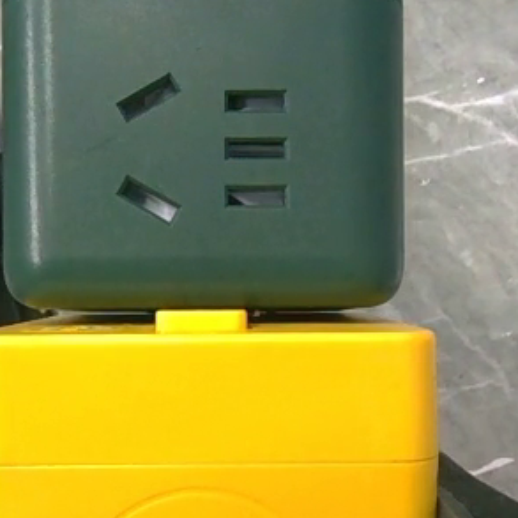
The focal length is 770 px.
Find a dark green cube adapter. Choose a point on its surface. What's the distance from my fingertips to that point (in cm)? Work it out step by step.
Where the fingertips would meet: pixel (215, 427), depth ≈ 14.9 cm
Dark green cube adapter: pixel (202, 25), depth ≈ 10.0 cm
Ahead = object depth - fingertip depth = 10.0 - 14.9 = -4.9 cm
Right of the fingertips ≈ 0.0 cm
Down from the fingertips ≈ -5.9 cm
Straight-line distance = √(ahead² + right² + down²) = √((-4.9)² + 0.0² + (-5.9)²) = 7.7 cm
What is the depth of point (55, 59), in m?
0.101
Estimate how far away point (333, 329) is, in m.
0.097
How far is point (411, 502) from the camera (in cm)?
9.3
